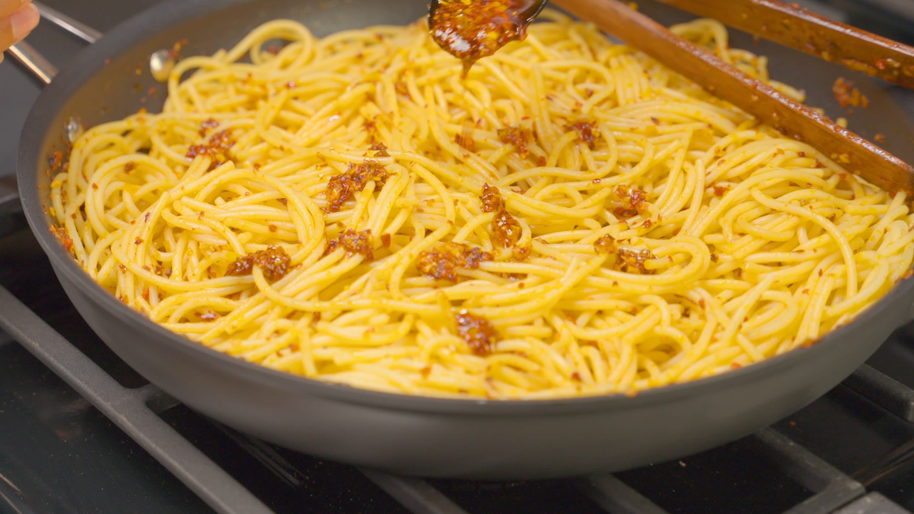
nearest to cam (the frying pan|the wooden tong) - the frying pan
